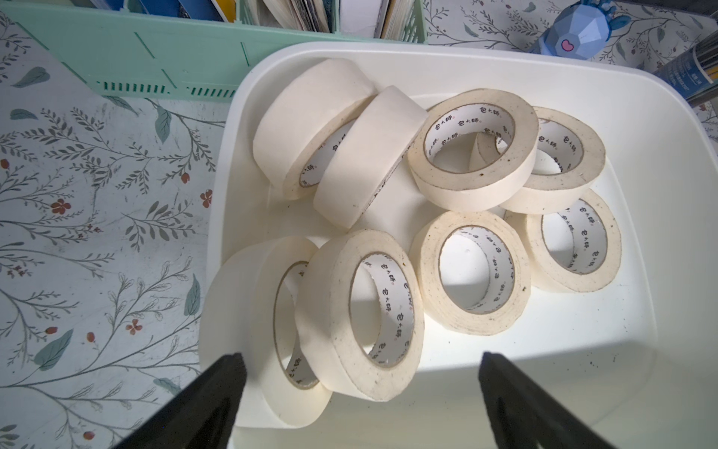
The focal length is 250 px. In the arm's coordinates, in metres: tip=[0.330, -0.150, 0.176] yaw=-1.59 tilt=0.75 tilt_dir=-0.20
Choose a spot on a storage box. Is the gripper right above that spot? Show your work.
Storage box: pixel (582, 349)
Spot straight below the gripper: (342, 339)
Offset right in the picture: about 0.279 m
Offset up in the picture: about -0.032 m
Picture right, in the arm's axes = (cos(yaw), sin(yaw)) = (cos(-1.59), sin(-1.59)) = (-0.019, -1.000)
Picture up, in the arm's axes = (-sin(yaw), cos(yaw)) = (1.000, -0.019)
Move = offset right * picture right + offset up * picture up = 0.279 * (-0.019, -1.000) + (-0.032) * (1.000, -0.019) = (-0.037, -0.278) m
Goal = tip + move = (0.330, -0.150) + (-0.037, -0.278) = (0.293, -0.428) m
Distance to move = sqrt((-0.037)^2 + (-0.278)^2) = 0.280 m
Lined up (within 0.02 m)? 0.280 >= 0.02, so no
